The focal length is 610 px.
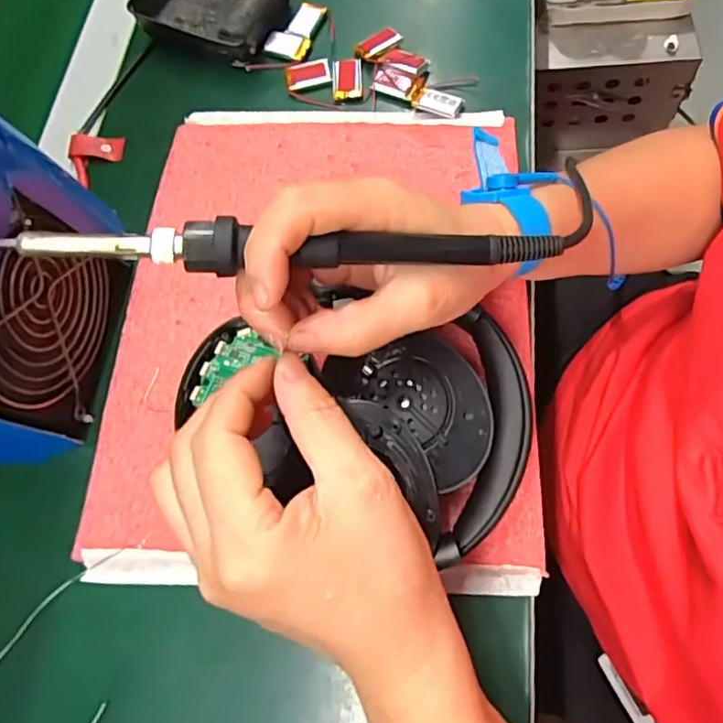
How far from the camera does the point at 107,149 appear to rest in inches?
16.21

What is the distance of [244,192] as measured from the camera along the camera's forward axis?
38.1 cm

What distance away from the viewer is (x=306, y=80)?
0.40 meters

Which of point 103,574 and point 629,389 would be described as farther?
point 629,389

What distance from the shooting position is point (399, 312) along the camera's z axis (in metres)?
0.24

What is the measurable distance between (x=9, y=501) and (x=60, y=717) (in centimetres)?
11.4

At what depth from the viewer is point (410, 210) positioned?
0.24 m

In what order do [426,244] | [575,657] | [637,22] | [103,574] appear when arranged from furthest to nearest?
1. [637,22]
2. [575,657]
3. [103,574]
4. [426,244]

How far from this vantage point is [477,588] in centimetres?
31.3

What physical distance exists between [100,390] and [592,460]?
1.035ft

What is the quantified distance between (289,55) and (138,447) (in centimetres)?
27.8

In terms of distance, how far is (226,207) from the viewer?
0.38m

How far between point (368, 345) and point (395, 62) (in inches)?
9.73

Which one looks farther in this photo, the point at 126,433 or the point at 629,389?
the point at 629,389

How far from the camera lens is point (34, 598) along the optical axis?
0.37 meters

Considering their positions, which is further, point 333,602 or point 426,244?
point 426,244

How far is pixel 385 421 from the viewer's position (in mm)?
299

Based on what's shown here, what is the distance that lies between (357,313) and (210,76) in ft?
0.91

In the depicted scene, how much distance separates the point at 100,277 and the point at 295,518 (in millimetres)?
217

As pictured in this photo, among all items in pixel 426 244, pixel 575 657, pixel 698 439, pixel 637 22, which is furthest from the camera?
pixel 637 22

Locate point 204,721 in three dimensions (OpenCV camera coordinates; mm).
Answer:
(-69, 160, 317)

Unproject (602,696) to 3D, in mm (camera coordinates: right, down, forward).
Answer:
(183, 244, 488)

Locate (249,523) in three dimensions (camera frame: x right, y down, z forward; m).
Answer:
(-0.034, 0.048, 0.207)
